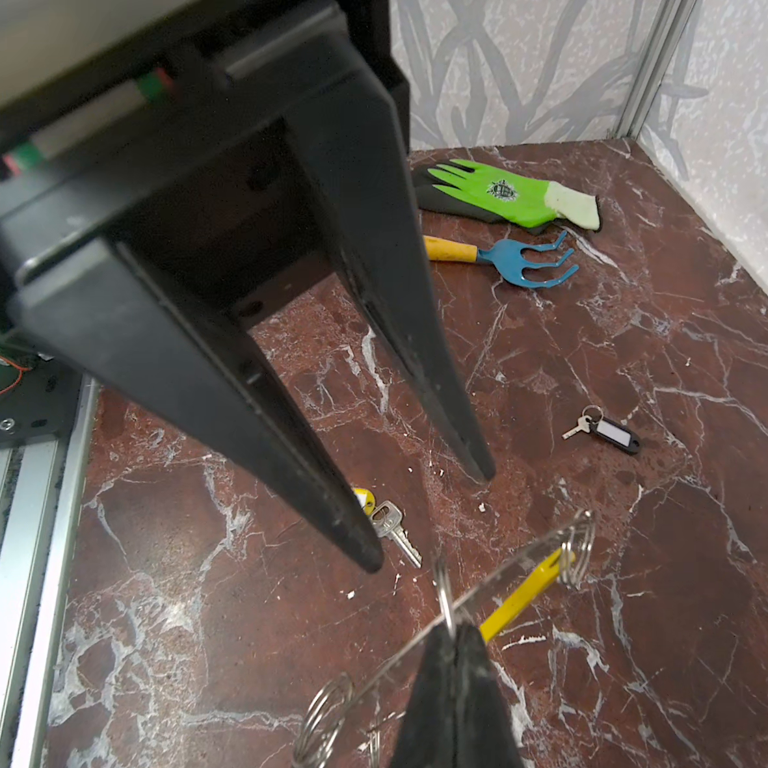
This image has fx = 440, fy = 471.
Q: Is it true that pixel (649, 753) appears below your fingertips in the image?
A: Yes.
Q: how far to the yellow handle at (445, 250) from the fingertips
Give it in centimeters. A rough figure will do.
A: Something like 44 cm.
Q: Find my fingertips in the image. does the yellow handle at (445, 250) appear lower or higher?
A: In the image, the yellow handle at (445, 250) appears higher than the fingertips.
